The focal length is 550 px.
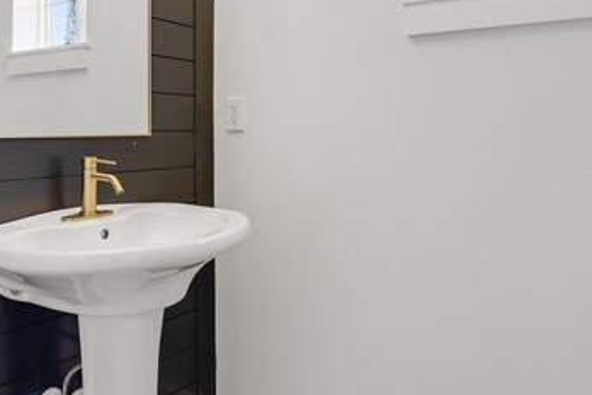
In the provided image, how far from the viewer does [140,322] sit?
4.07ft

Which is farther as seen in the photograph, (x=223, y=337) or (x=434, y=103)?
(x=223, y=337)

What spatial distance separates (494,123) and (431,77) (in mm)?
197

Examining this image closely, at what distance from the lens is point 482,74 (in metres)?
1.33

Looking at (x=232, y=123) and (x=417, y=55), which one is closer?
(x=417, y=55)

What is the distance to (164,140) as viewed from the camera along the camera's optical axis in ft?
5.39

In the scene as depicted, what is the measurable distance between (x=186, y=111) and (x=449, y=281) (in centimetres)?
92

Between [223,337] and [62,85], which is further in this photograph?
[223,337]

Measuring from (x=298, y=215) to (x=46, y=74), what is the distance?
784 millimetres

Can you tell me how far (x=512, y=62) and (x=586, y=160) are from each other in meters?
0.28

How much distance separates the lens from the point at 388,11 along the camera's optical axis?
1440mm

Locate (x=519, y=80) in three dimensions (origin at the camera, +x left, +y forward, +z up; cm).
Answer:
(-53, 129, 28)

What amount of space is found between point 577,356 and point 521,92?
0.62 meters

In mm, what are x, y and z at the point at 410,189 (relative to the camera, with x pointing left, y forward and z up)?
(-303, 1463, 24)

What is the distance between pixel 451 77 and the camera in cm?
137

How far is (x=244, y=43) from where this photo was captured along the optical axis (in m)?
1.72

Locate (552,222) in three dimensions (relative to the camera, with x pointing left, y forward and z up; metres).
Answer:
(-0.60, 1.29, -0.05)

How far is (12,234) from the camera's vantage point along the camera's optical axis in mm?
1165

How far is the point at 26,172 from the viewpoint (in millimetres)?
1302

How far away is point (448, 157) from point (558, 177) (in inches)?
10.2

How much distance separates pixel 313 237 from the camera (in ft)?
5.38
